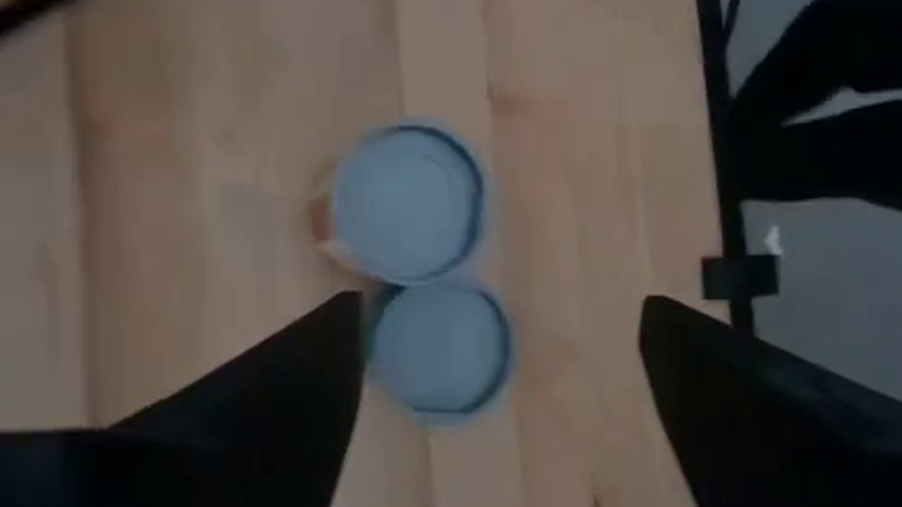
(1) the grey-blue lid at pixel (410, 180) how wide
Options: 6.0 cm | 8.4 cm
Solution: 6.0 cm
